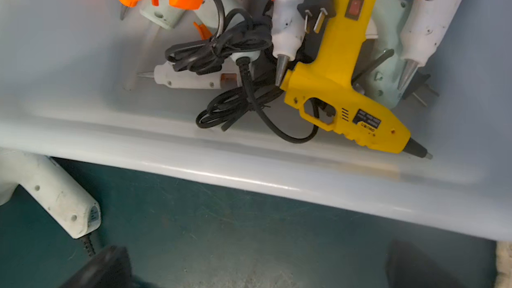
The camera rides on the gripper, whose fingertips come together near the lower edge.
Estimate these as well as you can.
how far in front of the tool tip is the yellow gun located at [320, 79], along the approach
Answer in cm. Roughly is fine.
That'd be 14 cm.
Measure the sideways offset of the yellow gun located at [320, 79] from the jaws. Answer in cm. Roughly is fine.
5 cm to the right or so.
